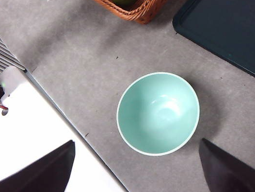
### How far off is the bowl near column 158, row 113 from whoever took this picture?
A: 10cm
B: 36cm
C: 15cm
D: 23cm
B: 36cm

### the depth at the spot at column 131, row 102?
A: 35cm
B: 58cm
A: 35cm

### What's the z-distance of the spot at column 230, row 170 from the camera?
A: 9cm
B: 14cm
A: 9cm

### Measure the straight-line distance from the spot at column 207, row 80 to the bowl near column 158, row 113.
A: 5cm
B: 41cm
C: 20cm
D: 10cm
D: 10cm

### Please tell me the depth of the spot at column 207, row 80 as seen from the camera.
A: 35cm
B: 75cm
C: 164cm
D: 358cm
A: 35cm

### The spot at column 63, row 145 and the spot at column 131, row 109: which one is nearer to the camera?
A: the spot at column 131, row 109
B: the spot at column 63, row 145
B: the spot at column 63, row 145

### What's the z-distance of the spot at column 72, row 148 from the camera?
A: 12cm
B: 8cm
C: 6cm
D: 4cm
A: 12cm

